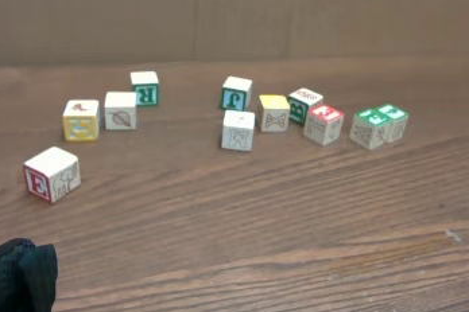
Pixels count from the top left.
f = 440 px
3D dist the pale cube at 51,170 to the yellow cube at 81,114: 3.5 inches
